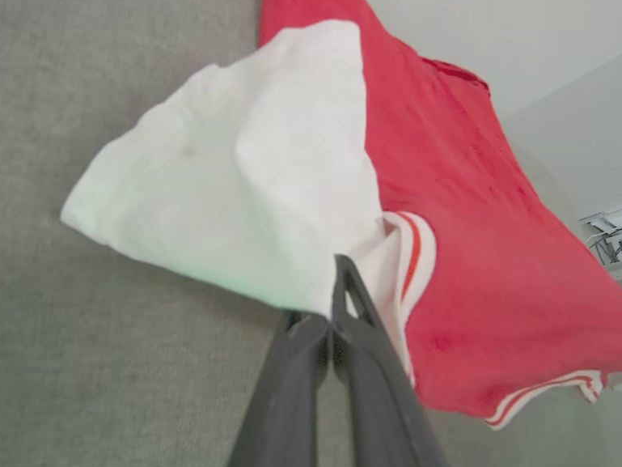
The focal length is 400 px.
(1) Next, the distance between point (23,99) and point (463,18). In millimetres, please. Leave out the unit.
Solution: 547
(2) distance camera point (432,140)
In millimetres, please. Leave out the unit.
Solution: 310
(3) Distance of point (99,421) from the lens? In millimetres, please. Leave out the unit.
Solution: 148
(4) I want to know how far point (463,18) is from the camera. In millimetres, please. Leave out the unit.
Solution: 524
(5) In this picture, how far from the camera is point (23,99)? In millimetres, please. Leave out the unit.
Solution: 162
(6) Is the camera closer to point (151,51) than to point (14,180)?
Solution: No.
